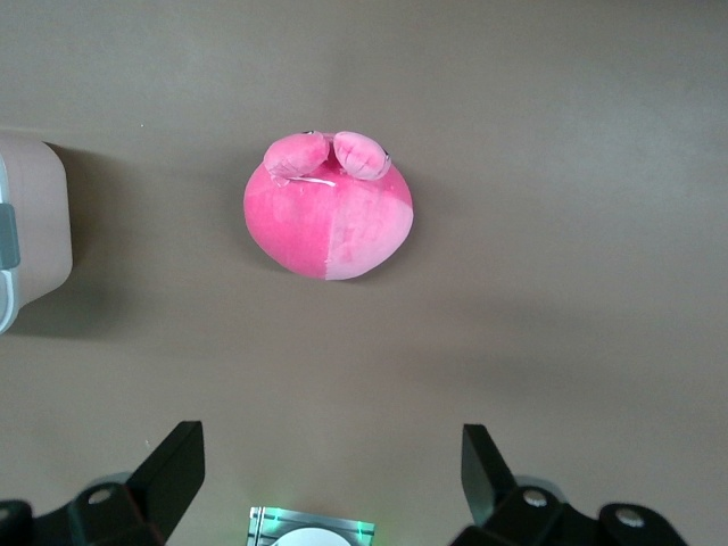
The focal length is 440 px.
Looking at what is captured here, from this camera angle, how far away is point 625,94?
539 millimetres

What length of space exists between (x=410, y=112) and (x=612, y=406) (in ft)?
1.66

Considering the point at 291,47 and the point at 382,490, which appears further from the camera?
the point at 382,490

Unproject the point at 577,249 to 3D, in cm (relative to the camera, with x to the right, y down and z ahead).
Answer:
(28.0, -3.3, 58.3)

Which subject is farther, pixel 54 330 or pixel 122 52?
pixel 54 330

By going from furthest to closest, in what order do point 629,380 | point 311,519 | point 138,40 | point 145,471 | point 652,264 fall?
1. point 311,519
2. point 629,380
3. point 652,264
4. point 138,40
5. point 145,471

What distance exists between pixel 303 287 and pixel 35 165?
0.33 meters

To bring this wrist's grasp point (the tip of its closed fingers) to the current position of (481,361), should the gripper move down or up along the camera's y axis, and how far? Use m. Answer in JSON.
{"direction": "down", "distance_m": 0.062}

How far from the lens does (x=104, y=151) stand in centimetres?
55.0

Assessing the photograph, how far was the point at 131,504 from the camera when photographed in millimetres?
107

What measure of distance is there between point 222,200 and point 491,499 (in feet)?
1.72

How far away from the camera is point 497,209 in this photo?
571 millimetres

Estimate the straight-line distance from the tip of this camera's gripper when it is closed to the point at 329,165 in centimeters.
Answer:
30.4

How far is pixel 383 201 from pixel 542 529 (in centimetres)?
38.2

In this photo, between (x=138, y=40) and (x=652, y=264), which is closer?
(x=138, y=40)

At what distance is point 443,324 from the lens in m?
0.61

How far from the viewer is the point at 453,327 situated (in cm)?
60.8

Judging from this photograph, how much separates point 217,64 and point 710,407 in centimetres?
82.5

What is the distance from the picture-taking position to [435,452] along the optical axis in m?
0.65

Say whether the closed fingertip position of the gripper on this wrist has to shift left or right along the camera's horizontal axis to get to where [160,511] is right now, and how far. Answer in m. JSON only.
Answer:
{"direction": "left", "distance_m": 0.046}

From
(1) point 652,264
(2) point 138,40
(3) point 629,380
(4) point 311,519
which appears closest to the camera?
(2) point 138,40

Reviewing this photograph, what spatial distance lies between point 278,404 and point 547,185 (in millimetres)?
475

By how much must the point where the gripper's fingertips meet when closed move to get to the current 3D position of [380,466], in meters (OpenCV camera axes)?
(0.031, 0.229, 0.495)

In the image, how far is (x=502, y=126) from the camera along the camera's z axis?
547 mm

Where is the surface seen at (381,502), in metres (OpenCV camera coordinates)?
(0.023, 0.350, 0.673)

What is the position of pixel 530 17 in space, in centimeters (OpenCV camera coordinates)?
(19.5, -30.6, 51.8)

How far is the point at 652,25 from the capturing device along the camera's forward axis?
0.52 meters
